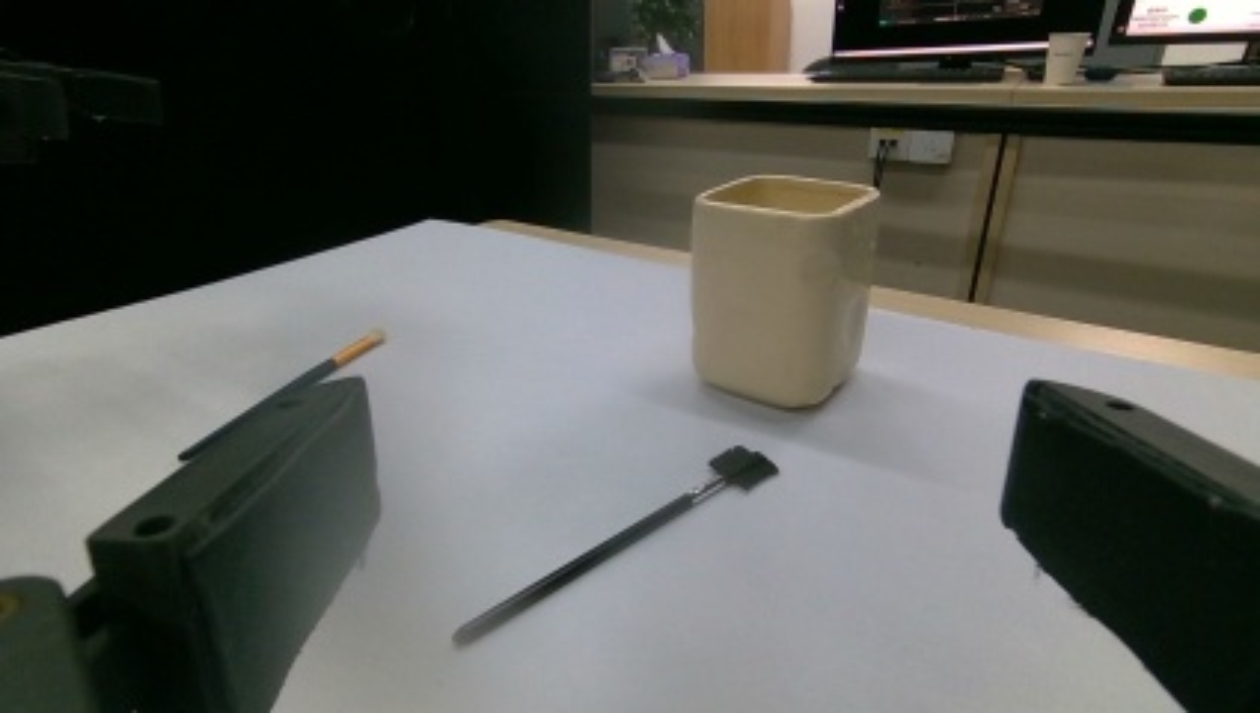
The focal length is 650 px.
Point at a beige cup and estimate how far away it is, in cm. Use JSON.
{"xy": [786, 230], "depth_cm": 30.7}
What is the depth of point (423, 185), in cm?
157.3
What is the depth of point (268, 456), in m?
0.066
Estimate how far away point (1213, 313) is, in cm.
121.9
